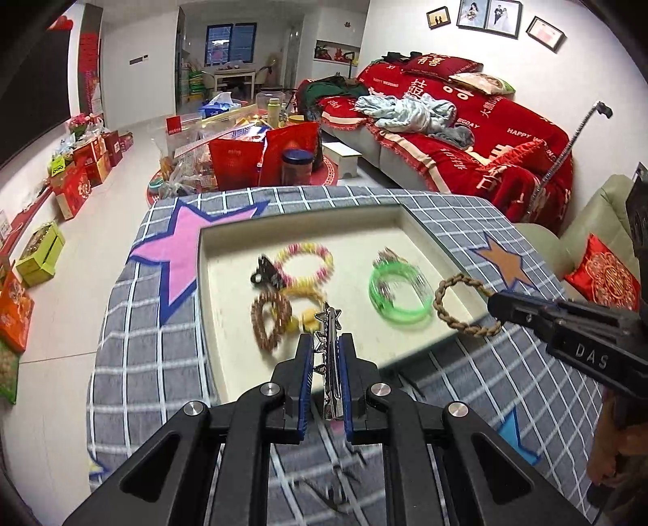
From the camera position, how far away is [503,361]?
23.3cm

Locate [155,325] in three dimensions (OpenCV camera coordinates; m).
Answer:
(-0.175, 0.049, 0.209)

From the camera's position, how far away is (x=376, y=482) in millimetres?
145

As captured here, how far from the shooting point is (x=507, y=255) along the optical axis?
38.7 centimetres

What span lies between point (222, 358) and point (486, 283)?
360 millimetres

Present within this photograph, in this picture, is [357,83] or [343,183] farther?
[357,83]

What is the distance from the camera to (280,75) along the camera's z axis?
4.25 m

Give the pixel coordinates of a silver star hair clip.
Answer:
[331,348]

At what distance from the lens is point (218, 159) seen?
608mm

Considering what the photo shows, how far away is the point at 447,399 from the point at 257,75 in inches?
244.30

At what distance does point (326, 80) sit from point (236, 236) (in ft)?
9.50

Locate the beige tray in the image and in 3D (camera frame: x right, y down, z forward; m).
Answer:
[226, 324], at (-0.097, 0.046, 0.225)

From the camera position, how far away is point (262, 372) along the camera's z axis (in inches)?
7.82

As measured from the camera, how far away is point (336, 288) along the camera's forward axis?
0.27 metres

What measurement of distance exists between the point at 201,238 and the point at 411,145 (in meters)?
1.34

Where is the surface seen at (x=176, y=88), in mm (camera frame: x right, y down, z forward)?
(-2696, -3386, 2907)

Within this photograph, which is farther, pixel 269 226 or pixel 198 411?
pixel 269 226

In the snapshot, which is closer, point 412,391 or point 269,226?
point 412,391

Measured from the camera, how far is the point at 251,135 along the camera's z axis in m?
0.75
